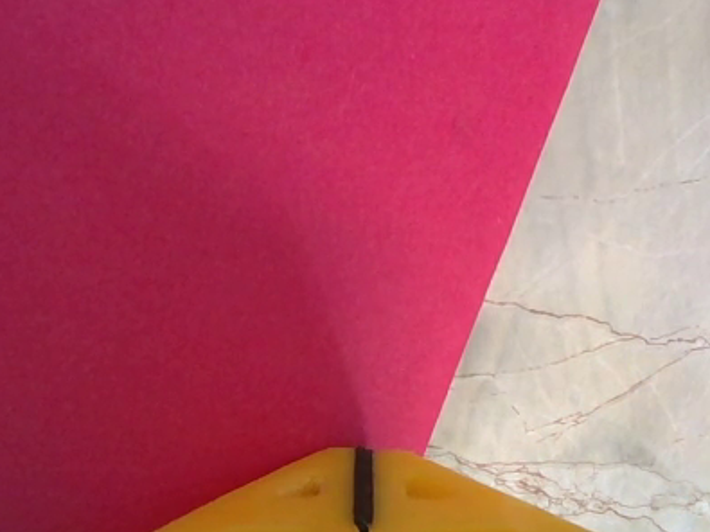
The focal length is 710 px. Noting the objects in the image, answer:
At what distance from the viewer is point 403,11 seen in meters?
0.076

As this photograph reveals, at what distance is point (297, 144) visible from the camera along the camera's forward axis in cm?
7.5

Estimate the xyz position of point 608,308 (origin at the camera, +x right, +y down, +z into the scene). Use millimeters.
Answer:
(41, 7, 115)

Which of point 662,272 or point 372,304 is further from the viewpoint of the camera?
point 662,272

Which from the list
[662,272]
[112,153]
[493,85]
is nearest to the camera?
[112,153]

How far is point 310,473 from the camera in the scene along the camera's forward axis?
0.275 ft

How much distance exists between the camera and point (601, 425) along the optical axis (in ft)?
0.408

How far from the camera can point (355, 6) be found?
0.073m

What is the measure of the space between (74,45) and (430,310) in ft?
0.176

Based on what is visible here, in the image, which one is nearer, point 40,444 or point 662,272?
point 40,444

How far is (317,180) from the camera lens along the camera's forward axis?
78 mm

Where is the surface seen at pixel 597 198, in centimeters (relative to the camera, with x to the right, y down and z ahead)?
(3.6, -1.0, 10.5)

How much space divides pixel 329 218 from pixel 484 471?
5.3cm

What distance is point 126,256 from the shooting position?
0.230ft

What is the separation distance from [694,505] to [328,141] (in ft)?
0.416

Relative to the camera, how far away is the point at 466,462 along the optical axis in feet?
0.354

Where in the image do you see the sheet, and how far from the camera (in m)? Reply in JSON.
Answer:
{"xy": [153, 115], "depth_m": 0.066}
